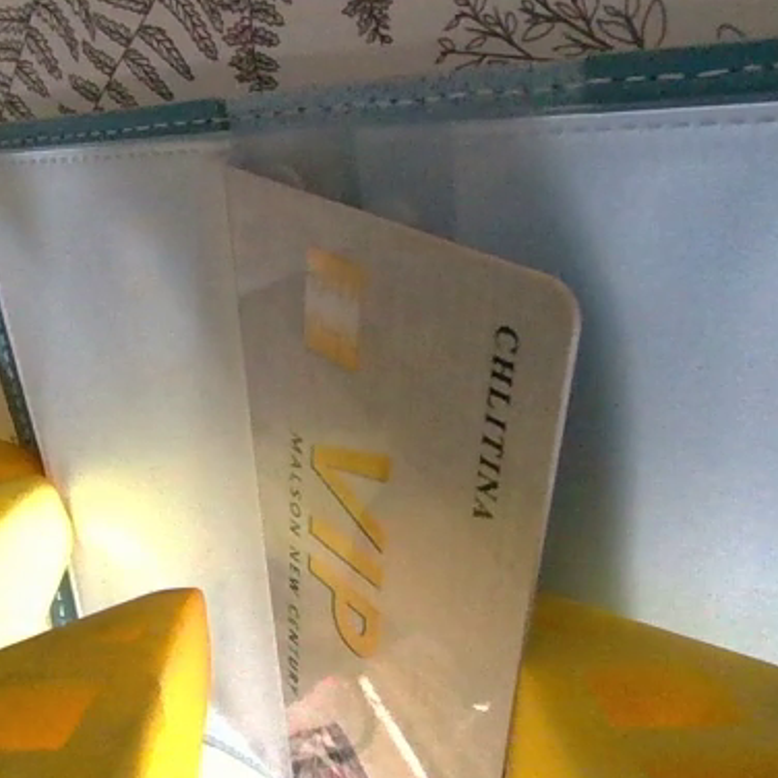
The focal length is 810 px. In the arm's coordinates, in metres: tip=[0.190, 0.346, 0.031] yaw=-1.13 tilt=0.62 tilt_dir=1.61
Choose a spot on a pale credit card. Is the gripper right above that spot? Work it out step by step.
Pale credit card: at (427, 445)
Spot straight below the gripper: (347, 620)
Offset right in the image ≈ 0.012 m
Offset up in the image ≈ 0.025 m
Image right, in the arm's axes = (cos(yaw), sin(yaw)) = (cos(-1.13), sin(-1.13)) = (0.427, -0.904)
Image up, in the arm's axes = (-sin(yaw), cos(yaw)) = (0.904, 0.427)
Move = offset right · image right + offset up · image up = 0.012 · (0.427, -0.904) + 0.025 · (0.904, 0.427) = (0.028, 0.000) m
Target = tip + move = (0.190, 0.346) + (0.028, 0.000) = (0.218, 0.346) m
Length of the move = √(0.028² + 0.000²) = 0.028 m
Lined up (within 0.02 m)? 0.028 ≥ 0.02, so no
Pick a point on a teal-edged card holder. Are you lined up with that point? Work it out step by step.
Teal-edged card holder: at (737, 342)
Spot straight below the gripper: (347, 620)
Offset right in the image ≈ 0.038 m
Offset up in the image ≈ 0.035 m
Image right, in the arm's axes = (cos(yaw), sin(yaw)) = (cos(-1.13), sin(-1.13)) = (0.427, -0.904)
Image up, in the arm's axes = (-sin(yaw), cos(yaw)) = (0.904, 0.427)
Move = offset right · image right + offset up · image up = 0.038 · (0.427, -0.904) + 0.035 · (0.904, 0.427) = (0.048, -0.019) m
Target = tip + move = (0.190, 0.346) + (0.048, -0.019) = (0.238, 0.327) m
Length of the move = √(0.048² + (-0.019)²) = 0.052 m
Lined up (within 0.02 m)? 0.052 ≥ 0.02, so no
